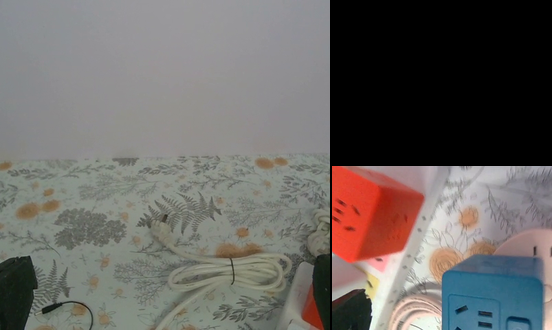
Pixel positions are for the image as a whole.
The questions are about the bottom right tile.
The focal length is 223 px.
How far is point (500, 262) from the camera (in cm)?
15.5
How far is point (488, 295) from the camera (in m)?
0.123
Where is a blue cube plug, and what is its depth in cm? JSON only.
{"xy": [492, 298], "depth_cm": 12.3}
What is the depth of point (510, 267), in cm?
13.9
